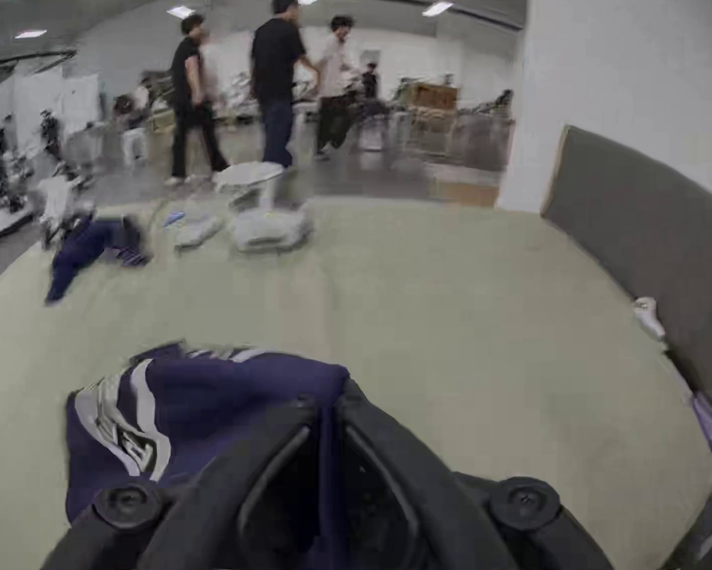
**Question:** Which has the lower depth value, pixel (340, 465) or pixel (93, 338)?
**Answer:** pixel (340, 465)

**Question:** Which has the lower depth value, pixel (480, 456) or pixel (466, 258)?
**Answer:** pixel (480, 456)

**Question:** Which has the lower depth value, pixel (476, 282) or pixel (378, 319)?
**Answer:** pixel (378, 319)

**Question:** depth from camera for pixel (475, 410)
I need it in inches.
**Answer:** 14.7 inches

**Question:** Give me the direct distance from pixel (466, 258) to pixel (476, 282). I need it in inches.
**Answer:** 4.2 inches

